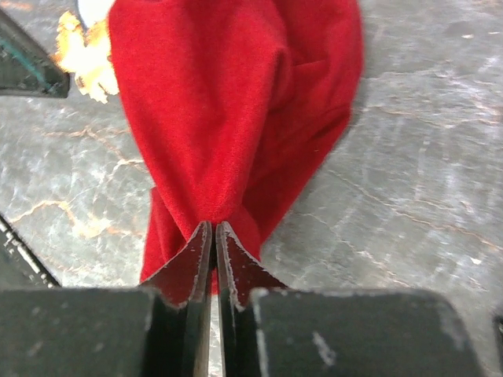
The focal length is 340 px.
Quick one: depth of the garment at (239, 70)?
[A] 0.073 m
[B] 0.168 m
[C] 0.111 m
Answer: B
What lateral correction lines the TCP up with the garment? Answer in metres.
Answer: right: 0.012 m
